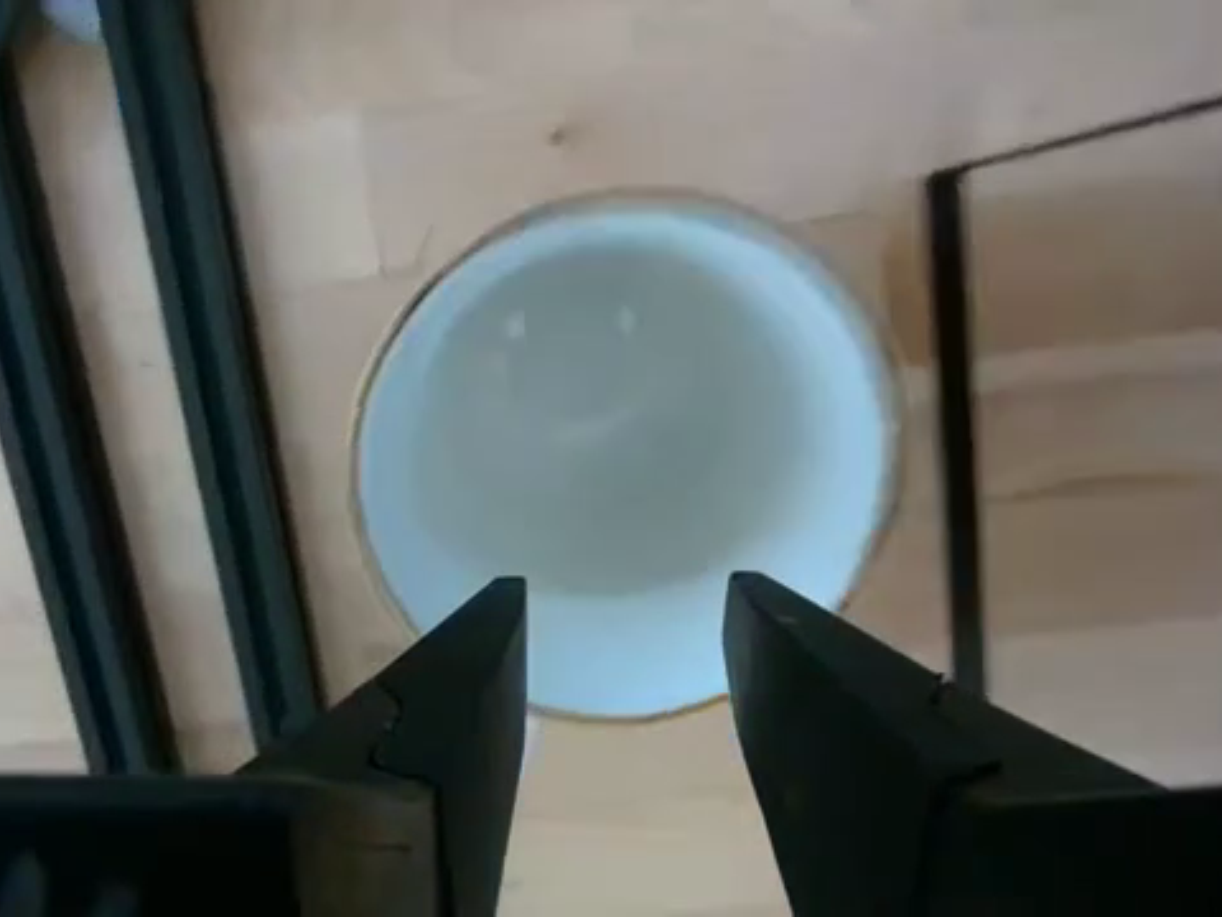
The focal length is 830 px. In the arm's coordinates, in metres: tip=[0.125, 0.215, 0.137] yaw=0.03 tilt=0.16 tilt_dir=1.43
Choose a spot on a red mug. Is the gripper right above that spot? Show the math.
Red mug: at (630, 447)
Where the gripper would land: (556, 447)
Offset right in the image ≈ 0.021 m
Offset up in the image ≈ 0.000 m
Image right, in the arm's axes = (cos(yaw), sin(yaw)) = (cos(0.03), sin(0.03)) = (1.000, 0.030)
Image up, in the arm's axes = (-sin(yaw), cos(yaw)) = (-0.030, 1.000)
Move = offset right * image right + offset up * image up = 0.021 * (1.000, 0.030) + 0.000 * (-0.030, 1.000) = (0.021, 0.001) m
Target = tip + move = (0.125, 0.215) + (0.021, 0.001) = (0.146, 0.216) m
Distance to move = sqrt(0.021^2 + 0.001^2) = 0.021 m
Lined up (within 0.02 m)? 0.021 >= 0.02, so no
